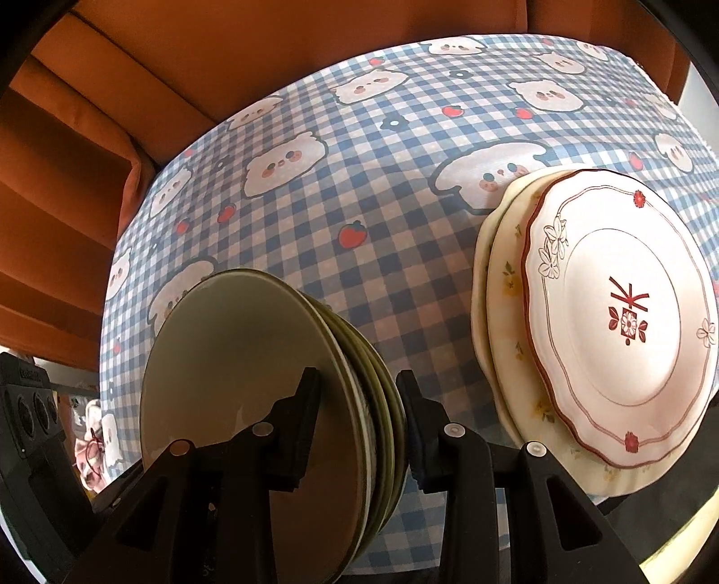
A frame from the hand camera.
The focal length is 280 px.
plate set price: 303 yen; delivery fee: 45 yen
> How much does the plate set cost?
The plate set costs 303 yen.
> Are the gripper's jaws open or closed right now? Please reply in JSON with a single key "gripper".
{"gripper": "open"}
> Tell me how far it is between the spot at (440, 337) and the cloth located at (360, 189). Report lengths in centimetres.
13.7
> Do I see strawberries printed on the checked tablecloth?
Yes, there are small red strawberries printed on the tablecloth.
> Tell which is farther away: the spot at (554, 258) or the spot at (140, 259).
spot at (140, 259)
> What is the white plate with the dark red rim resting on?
It is resting on top of other cream-coloured plates in a stack.
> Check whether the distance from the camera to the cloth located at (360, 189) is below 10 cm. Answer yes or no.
no
